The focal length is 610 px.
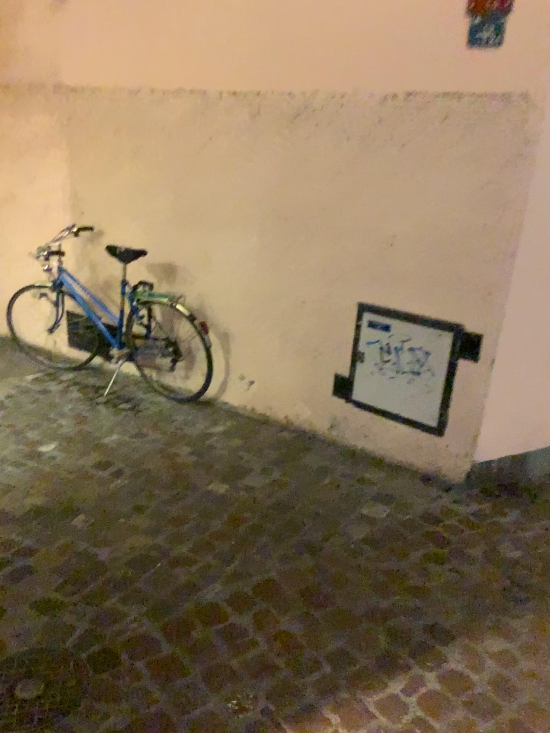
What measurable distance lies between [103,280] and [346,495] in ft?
7.52

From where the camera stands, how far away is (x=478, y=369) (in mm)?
2670

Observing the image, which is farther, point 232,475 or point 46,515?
point 232,475

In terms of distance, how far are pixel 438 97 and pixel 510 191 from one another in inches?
20.0

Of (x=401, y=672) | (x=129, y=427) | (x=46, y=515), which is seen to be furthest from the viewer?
(x=129, y=427)

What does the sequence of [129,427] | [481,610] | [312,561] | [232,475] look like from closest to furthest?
[481,610]
[312,561]
[232,475]
[129,427]

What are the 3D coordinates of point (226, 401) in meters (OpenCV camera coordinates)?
(-0.29, 0.26, 3.70)

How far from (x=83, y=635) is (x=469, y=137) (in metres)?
2.30

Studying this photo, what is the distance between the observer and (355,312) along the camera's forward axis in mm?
3018

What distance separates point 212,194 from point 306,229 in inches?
27.2

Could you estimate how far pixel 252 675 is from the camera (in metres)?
1.66

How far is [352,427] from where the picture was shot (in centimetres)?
315

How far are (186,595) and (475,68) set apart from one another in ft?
7.38

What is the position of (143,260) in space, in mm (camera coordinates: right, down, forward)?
(-838, -628, 3914)

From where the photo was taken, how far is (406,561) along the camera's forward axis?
7.25 feet

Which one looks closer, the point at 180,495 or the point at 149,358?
the point at 180,495

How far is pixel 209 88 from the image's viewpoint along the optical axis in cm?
333

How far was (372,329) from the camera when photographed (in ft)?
9.75

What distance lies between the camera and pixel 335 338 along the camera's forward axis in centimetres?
313

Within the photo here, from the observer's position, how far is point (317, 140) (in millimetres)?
2951

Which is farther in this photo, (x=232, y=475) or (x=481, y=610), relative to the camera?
(x=232, y=475)

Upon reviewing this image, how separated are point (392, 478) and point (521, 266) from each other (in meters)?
1.10

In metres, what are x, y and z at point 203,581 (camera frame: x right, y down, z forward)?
(-0.23, 0.74, 2.03)
